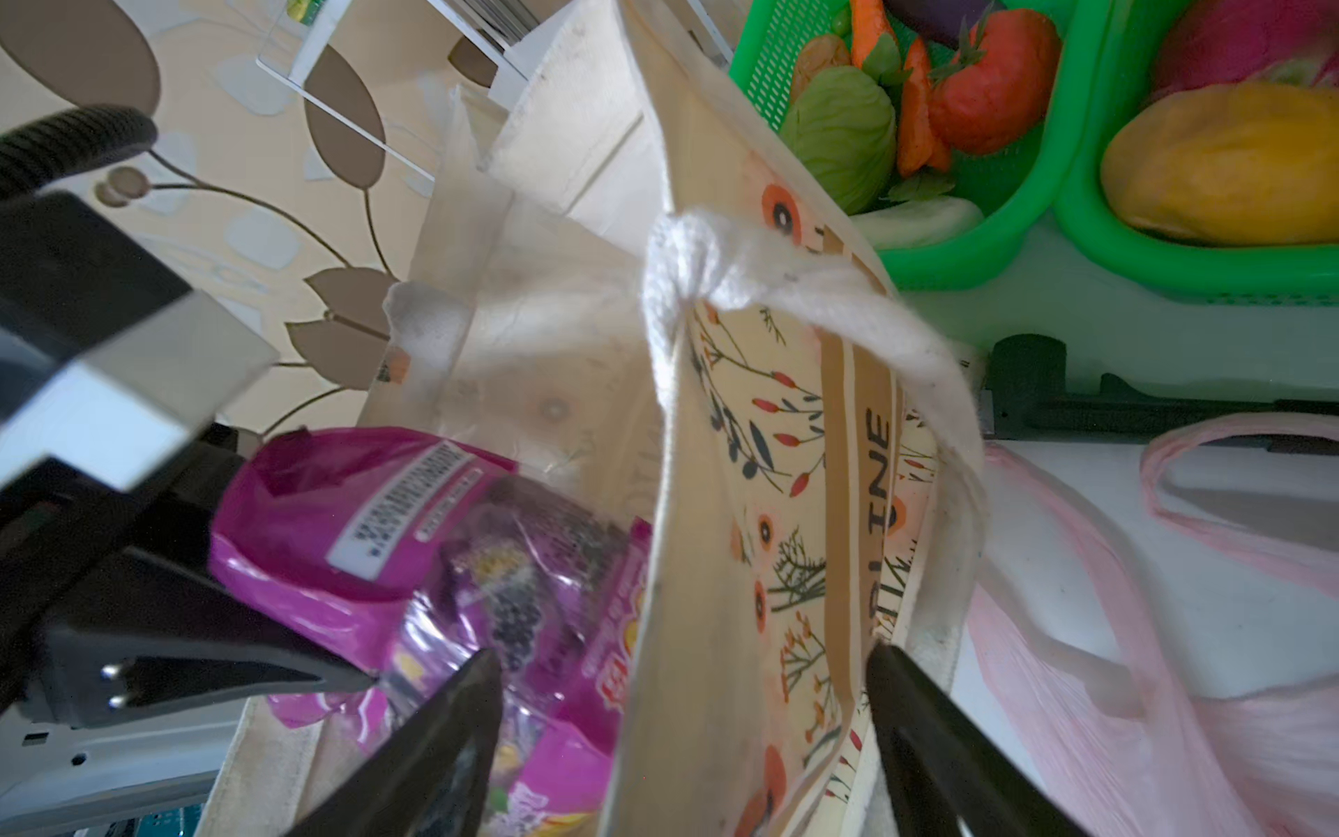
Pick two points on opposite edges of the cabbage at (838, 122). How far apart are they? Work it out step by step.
True size ≈ 8.5 cm
Opposite edges: (807, 87), (889, 179)
Size in pixels = √((889 − 807)² + (179 − 87)²) = 123 px
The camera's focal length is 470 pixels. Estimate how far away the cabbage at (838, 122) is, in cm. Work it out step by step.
Depth = focal length × true size / size in pixels = 470 × 8.5 / 123 = 32.5 cm
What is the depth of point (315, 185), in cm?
56.7
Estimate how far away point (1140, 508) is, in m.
0.245
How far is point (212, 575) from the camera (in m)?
0.135
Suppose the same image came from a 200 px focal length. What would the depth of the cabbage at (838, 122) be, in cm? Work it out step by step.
Depth = focal length × true size / size in pixels = 200 × 8.5 / 123 = 13.8 cm
